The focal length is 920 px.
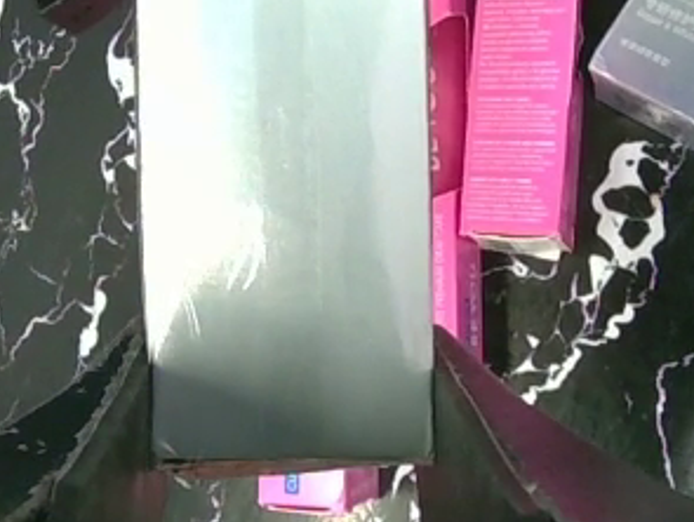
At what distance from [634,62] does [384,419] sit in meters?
0.203

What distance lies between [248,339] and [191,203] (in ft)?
0.064

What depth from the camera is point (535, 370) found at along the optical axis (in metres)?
0.323

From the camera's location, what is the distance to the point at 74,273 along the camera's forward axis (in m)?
0.395

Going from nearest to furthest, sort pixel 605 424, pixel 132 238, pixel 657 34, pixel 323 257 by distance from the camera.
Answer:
1. pixel 323 257
2. pixel 657 34
3. pixel 605 424
4. pixel 132 238

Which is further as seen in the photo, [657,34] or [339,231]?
[657,34]

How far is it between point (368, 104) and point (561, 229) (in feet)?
0.600

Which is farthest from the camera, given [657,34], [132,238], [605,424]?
[132,238]

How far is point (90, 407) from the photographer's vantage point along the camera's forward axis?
10.2 centimetres

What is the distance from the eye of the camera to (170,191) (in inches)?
4.76

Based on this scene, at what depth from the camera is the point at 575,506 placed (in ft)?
0.252

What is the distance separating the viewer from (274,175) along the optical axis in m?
0.120

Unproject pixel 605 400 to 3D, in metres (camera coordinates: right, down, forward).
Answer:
(0.086, 0.047, 0.314)

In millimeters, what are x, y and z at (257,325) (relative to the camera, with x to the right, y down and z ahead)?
(-12, 8, 120)

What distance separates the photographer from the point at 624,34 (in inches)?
11.30

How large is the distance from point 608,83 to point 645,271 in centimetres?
6.7

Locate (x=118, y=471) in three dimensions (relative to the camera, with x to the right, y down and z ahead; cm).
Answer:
(-2.1, 2.0, 8.6)

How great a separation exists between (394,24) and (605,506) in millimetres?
69

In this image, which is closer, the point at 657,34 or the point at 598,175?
the point at 657,34

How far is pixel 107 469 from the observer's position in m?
0.089

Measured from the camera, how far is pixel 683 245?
0.311 meters

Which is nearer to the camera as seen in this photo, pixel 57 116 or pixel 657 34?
pixel 657 34

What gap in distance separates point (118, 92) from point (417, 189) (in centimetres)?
30.5
